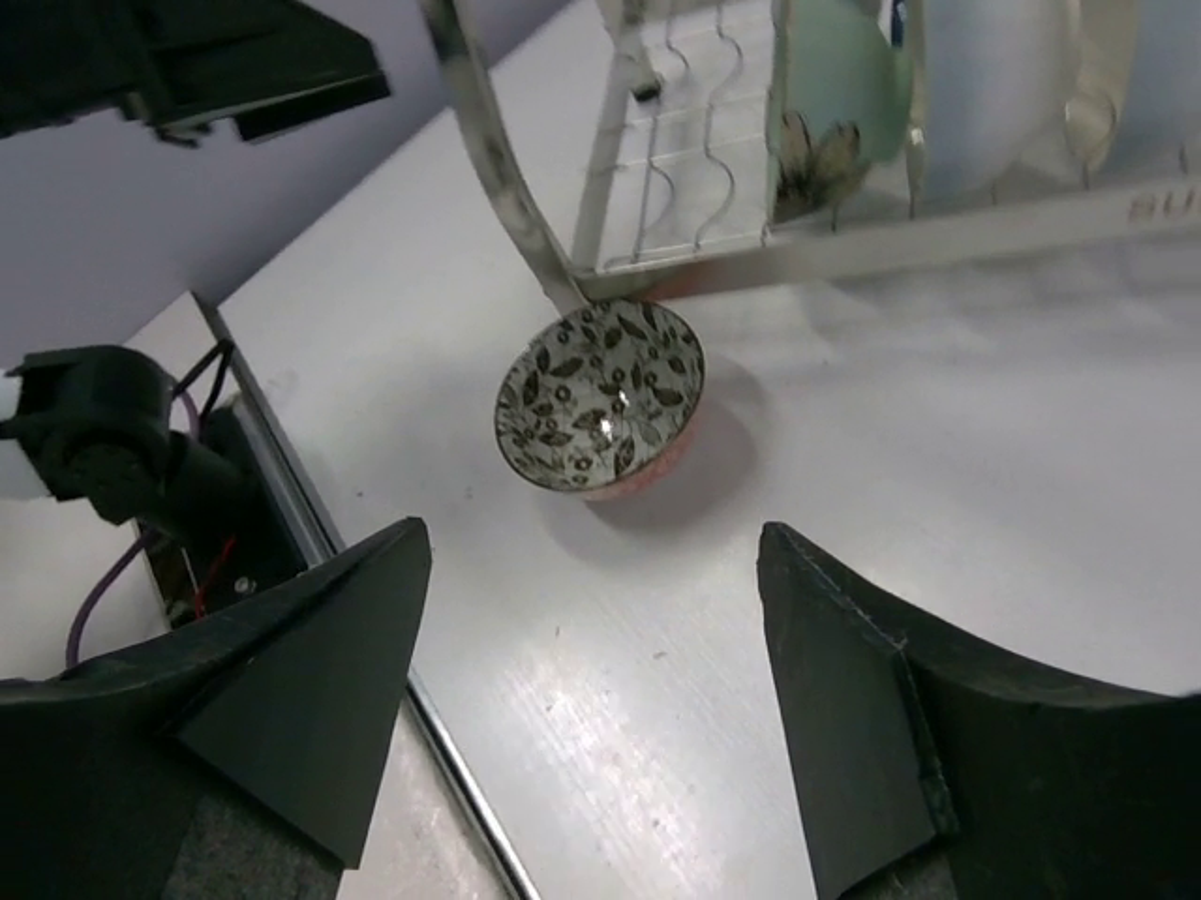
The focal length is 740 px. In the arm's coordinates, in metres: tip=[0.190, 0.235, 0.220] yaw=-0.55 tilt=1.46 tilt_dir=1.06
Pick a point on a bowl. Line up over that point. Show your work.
Bowl: at (597, 402)
Spot straight below the gripper: (801, 742)
Gap right in the image: about -0.090 m
Gap up in the image: about 0.193 m
Image right, in the arm's axes = (cos(yaw), sin(yaw)) = (cos(-0.55), sin(-0.55)) = (0.853, -0.523)
Image up, in the arm's axes = (-sin(yaw), cos(yaw)) = (0.523, 0.853)
Move = gap right * image right + gap up * image up = -0.090 * (0.853, -0.523) + 0.193 * (0.523, 0.853) = (0.024, 0.212) m
Target = tip + move = (0.190, 0.235) + (0.024, 0.212) = (0.214, 0.447) m
Length of the move = sqrt(0.024^2 + 0.212^2) = 0.213 m
Already lined up (within 0.02 m)? 0.213 >= 0.02, so no
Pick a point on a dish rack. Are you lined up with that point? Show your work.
Dish rack: at (672, 210)
Spot straight below the gripper: (801, 742)
Gap right in the image: about -0.041 m
Gap up in the image: about 0.354 m
Image right, in the arm's axes = (cos(yaw), sin(yaw)) = (cos(-0.55), sin(-0.55)) = (0.853, -0.523)
Image up, in the arm's axes = (-sin(yaw), cos(yaw)) = (0.523, 0.853)
Move = gap right * image right + gap up * image up = -0.041 * (0.853, -0.523) + 0.354 * (0.523, 0.853) = (0.150, 0.323) m
Target = tip + move = (0.190, 0.235) + (0.150, 0.323) = (0.340, 0.558) m
Length of the move = sqrt(0.150^2 + 0.323^2) = 0.356 m
Lined up (within 0.02 m)? 0.356 >= 0.02, so no
